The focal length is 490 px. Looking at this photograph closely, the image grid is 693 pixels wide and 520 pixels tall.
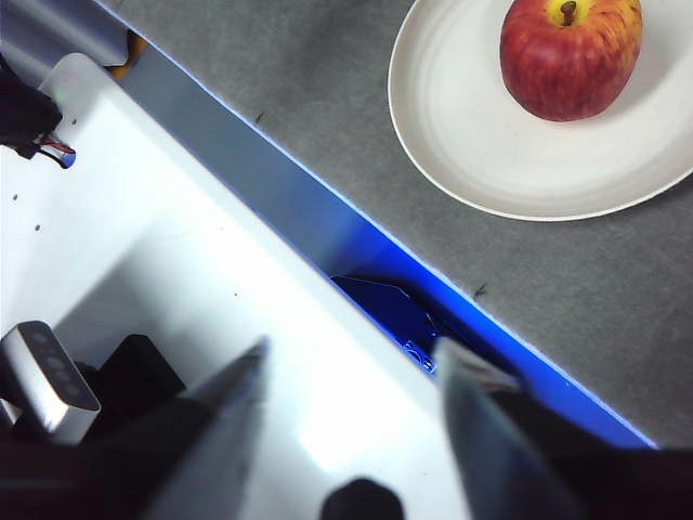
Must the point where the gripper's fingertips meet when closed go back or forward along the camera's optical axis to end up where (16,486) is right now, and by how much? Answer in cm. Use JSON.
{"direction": "back", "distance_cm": 8.2}

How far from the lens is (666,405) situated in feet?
0.828

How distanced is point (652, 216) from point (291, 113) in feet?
0.823

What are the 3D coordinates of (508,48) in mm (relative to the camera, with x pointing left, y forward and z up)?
(-80, 258, 111)

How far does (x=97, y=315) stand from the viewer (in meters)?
0.402

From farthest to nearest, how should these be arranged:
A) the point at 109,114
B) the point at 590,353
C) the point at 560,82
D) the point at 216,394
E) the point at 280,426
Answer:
the point at 109,114
the point at 280,426
the point at 590,353
the point at 560,82
the point at 216,394

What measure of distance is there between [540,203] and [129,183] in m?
0.327

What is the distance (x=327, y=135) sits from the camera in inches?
14.08

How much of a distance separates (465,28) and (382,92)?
68 mm

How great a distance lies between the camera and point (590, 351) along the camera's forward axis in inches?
10.62

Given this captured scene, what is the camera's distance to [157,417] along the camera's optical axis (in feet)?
0.288

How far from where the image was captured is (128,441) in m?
0.079

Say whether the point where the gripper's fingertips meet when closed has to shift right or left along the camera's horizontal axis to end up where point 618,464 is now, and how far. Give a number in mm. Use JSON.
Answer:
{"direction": "right", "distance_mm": 33}

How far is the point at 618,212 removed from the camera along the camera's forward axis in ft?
0.914

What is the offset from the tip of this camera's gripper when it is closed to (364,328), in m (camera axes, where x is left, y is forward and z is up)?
(-0.006, 0.183, -0.020)

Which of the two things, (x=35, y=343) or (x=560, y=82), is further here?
(x=35, y=343)

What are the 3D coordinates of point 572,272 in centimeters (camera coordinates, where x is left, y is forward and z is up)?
(-12.4, 28.1, -0.8)

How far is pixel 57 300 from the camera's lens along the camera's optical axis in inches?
16.66

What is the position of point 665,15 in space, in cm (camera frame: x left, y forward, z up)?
(-18.2, 28.5, 14.2)

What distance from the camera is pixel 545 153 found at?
0.297m

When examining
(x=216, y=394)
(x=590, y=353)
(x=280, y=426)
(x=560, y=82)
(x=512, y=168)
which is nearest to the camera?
(x=216, y=394)

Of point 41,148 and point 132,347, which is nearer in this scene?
point 132,347

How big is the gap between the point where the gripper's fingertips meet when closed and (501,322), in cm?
17.9

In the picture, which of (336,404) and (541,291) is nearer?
(541,291)

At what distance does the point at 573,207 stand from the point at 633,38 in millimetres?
89

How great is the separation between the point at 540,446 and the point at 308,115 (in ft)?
1.065

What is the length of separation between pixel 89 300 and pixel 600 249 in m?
0.385
